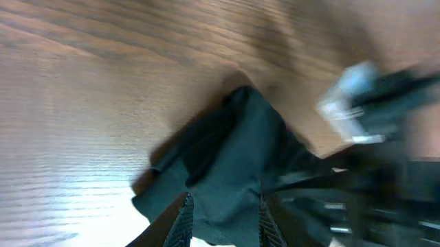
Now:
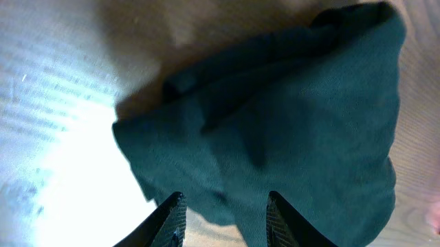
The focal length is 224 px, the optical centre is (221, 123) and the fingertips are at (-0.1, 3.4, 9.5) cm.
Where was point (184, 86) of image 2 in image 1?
[160, 168]
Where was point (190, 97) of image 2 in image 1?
[170, 167]
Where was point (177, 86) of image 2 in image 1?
[156, 167]
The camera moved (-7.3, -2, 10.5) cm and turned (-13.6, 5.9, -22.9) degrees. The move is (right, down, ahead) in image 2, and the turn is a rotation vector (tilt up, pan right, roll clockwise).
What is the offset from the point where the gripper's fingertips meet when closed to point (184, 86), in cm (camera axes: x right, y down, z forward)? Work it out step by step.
In image 1: (160, 168)
Lens distortion: small
Without the rotation = (160, 168) rotated by (13.6, -5.9, 22.9) degrees = (133, 84)
Parallax in x = 133 - 184 = -51 px
Pixels from centre = 133 - 221 = -88 px
Depth = (focal length * move right - pixels from centre * move ahead) / parallax = (224 * (-7.3) - (-88) * 10.5) / (-51) = (-1635.2 - (-924)) / (-51) = -711.2 / (-51) = 13.9 cm
Right of the camera = (x - centre x) * depth / focal length = (184 - 221) * 13.9 / 224 = -2.3 cm
Down from the camera = (y - centre y) * depth / focal length = (86 - 123) * 13.9 / 224 = -2.3 cm
Offset = (right, down, depth) - fingertips = (-2.3, -2.3, 13.9) - (-0.1, 3.4, 9.5) = (-2.2, -5.7, 4.4) cm
Between the fingers? no
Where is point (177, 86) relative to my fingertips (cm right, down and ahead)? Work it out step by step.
In image 1: (156, 167)
Lens distortion: small
Without the rotation = (156, 167) rotated by (13.6, -5.9, 22.9) degrees = (129, 81)
Parallax in x = 129 - 177 = -48 px
Pixels from centre = 129 - 221 = -92 px
Depth = (focal length * move right - pixels from centre * move ahead) / parallax = (224 * (-7.3) - (-92) * 10.5) / (-48) = (-1635.2 - (-966)) / (-48) = -669.2 / (-48) = 13.9 cm
Right of the camera = (x - centre x) * depth / focal length = (177 - 221) * 13.9 / 224 = -2.7 cm
Down from the camera = (y - centre y) * depth / focal length = (86 - 123) * 13.9 / 224 = -2.3 cm
Offset = (right, down, depth) - fingertips = (-2.7, -2.3, 13.9) - (-0.1, 3.4, 9.5) = (-2.6, -5.7, 4.4) cm
Between the fingers? no
